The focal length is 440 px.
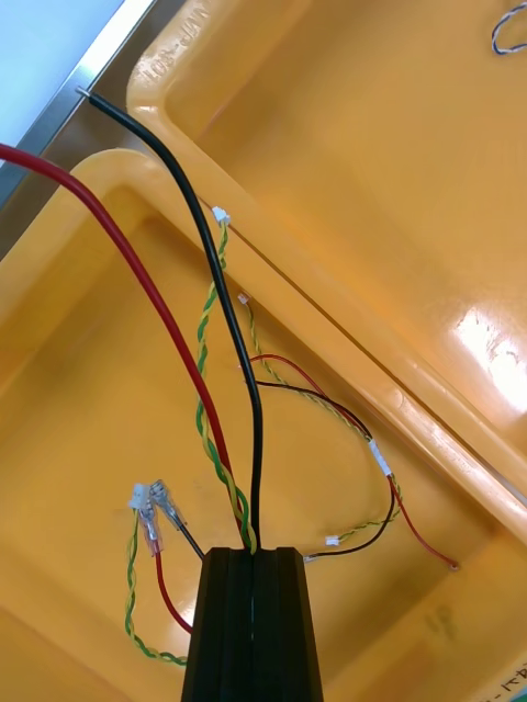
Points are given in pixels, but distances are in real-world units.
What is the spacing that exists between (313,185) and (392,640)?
30.1cm

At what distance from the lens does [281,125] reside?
23.8cm

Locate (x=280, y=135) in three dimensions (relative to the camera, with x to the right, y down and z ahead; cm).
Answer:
(1.5, -11.9, 23.9)

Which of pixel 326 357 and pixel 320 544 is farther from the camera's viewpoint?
pixel 320 544

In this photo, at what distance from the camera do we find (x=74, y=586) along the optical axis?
0.940ft

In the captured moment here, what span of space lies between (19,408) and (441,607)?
29.9 cm

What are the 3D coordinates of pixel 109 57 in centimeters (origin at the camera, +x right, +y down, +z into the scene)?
(-7.6, -15.3, 22.4)

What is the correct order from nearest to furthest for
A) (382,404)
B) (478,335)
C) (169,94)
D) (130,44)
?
(169,94) < (382,404) < (130,44) < (478,335)

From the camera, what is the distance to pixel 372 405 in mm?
204

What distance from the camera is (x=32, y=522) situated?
278mm

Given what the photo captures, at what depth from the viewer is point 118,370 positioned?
261mm

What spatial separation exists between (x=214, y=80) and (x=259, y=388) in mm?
166

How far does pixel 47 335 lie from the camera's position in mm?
254

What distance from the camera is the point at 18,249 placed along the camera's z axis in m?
0.184

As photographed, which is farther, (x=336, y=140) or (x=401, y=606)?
(x=401, y=606)

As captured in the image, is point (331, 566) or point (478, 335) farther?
point (331, 566)

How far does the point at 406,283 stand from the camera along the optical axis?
0.836 feet

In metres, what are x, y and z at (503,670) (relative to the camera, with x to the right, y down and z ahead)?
(0.134, 0.173, 0.231)

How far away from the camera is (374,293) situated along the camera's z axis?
0.255 metres

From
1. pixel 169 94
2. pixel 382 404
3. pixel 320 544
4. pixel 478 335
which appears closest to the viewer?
pixel 169 94

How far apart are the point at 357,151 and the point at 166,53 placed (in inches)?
4.57

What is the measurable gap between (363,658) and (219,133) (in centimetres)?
35.6
